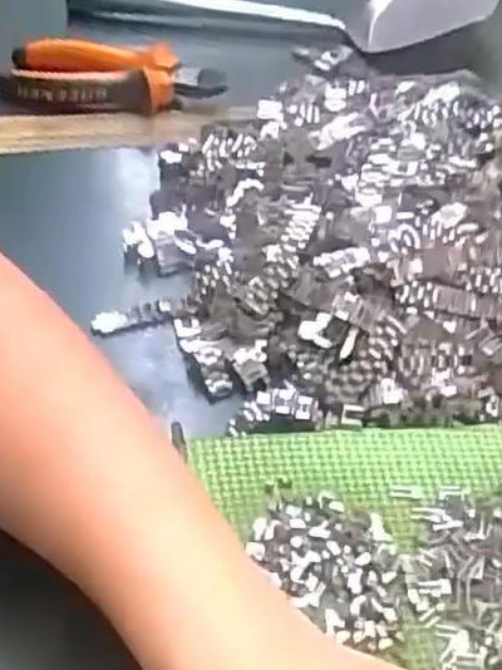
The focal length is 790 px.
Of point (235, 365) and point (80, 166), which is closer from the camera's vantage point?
point (235, 365)

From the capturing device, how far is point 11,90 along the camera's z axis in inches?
22.26

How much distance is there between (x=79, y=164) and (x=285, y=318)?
0.21 m

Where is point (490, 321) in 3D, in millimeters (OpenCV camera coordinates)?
(118, -3, 428)

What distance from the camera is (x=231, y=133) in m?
0.52

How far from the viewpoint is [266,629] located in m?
0.23

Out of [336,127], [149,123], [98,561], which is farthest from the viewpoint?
[149,123]

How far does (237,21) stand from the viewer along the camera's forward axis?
68.8 cm

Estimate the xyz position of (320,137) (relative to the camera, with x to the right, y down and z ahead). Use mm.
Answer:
(38, -113, 508)

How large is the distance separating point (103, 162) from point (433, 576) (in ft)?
1.13

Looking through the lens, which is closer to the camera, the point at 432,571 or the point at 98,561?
the point at 98,561

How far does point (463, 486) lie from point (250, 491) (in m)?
0.10

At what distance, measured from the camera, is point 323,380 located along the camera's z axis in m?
0.40

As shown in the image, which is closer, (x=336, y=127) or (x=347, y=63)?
(x=336, y=127)

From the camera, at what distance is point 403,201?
17.66 inches

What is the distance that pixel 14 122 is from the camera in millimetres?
550

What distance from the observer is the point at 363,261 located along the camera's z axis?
41.5cm

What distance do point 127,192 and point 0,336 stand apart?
25.1 centimetres

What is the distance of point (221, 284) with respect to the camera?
1.398ft

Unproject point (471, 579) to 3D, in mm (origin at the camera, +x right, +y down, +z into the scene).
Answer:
(90, 102, 329)

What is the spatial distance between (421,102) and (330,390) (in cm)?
21.6

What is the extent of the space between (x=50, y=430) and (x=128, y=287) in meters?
0.21

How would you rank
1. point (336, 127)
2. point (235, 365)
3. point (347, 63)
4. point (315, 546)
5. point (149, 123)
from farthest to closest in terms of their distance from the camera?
point (347, 63)
point (149, 123)
point (336, 127)
point (235, 365)
point (315, 546)
